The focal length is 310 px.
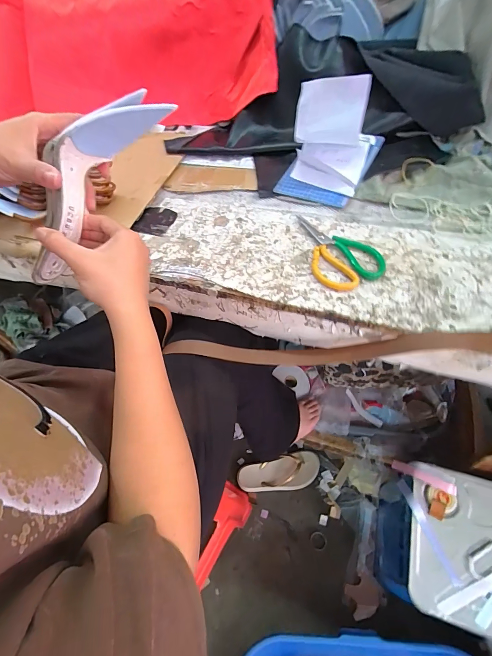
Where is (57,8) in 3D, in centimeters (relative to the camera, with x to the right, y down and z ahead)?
(-47.0, -79.6, 78.0)

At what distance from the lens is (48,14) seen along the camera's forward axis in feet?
2.62

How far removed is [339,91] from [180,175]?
35.0 centimetres

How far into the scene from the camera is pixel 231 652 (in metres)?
0.75

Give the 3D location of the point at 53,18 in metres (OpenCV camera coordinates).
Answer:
(-0.490, -0.789, 0.797)

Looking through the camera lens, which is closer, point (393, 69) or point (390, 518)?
point (393, 69)

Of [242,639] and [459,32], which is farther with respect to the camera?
[242,639]

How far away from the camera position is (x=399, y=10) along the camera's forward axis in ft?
2.13

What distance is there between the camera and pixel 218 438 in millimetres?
475

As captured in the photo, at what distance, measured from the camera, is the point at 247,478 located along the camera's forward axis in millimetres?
964

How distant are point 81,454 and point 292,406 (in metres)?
0.72

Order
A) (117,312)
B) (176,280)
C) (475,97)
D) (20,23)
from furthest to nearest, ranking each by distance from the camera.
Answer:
1. (20,23)
2. (475,97)
3. (176,280)
4. (117,312)

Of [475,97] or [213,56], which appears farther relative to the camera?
[213,56]

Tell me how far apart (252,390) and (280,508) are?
359 mm

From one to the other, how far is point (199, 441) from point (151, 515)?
21.7cm

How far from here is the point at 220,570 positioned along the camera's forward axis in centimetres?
86.1

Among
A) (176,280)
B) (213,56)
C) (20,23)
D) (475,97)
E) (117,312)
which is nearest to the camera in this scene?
(117,312)

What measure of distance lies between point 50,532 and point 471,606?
0.74 meters

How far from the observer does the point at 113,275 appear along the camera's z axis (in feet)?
1.03

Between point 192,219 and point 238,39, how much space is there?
48.7cm

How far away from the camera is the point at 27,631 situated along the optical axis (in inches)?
5.49

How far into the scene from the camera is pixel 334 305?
443mm

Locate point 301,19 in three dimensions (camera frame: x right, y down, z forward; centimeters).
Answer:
(11.6, -64.1, 65.0)
